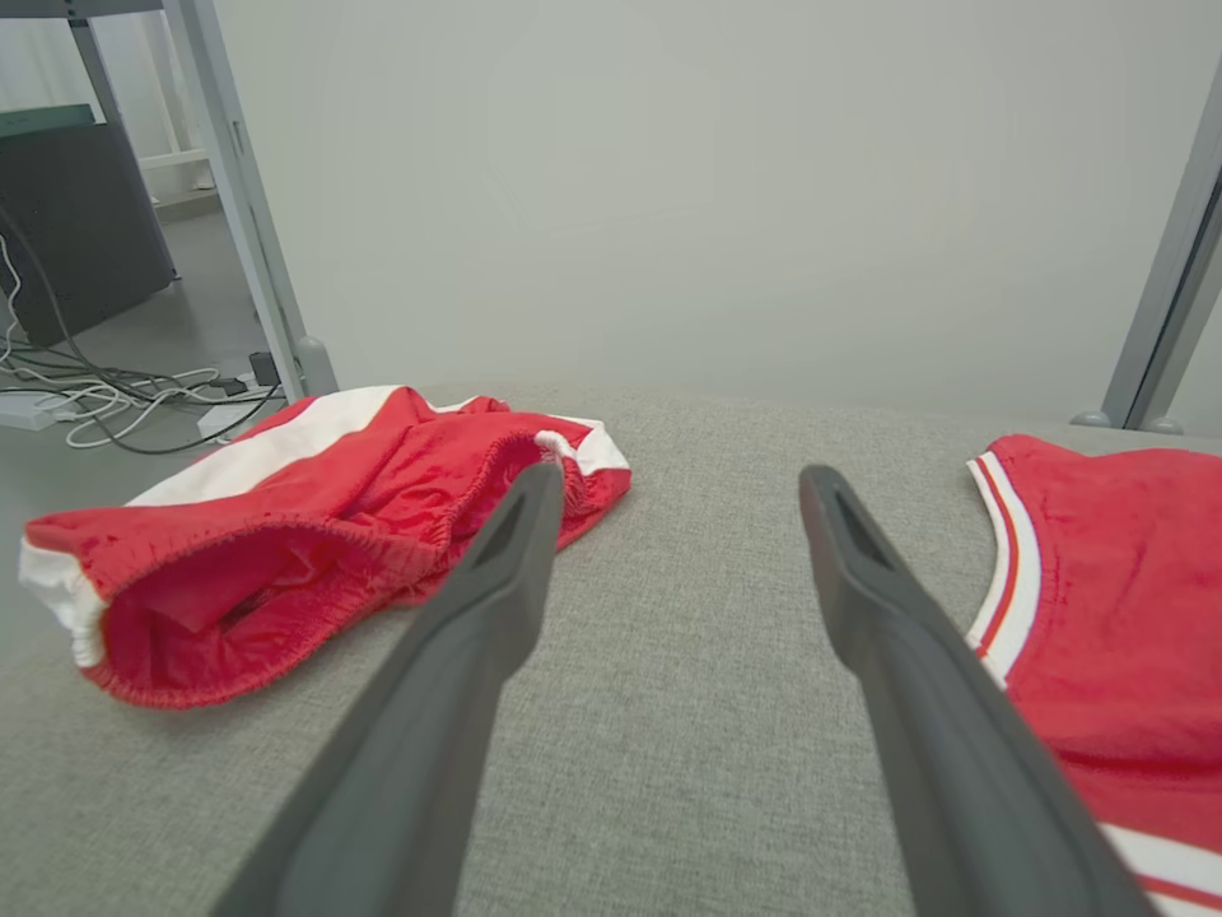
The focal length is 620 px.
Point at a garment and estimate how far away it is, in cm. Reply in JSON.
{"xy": [312, 526], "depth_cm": 20.3}
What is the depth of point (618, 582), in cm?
25.4
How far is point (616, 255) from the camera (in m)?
0.69
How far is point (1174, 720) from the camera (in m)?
0.18
